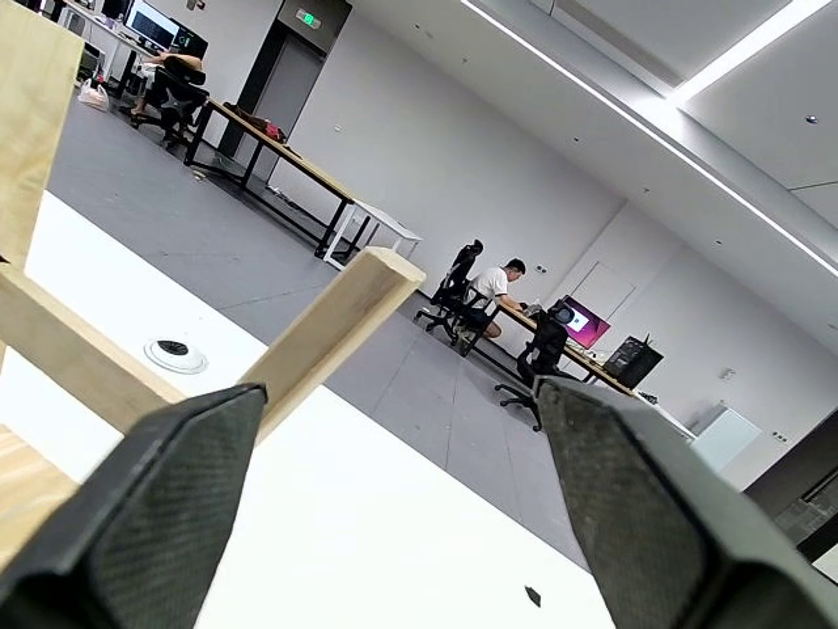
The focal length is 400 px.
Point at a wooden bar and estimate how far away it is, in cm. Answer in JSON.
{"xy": [380, 278], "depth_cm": 14.3}
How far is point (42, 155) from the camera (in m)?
0.177
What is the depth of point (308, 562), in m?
0.275
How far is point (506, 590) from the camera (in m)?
0.366
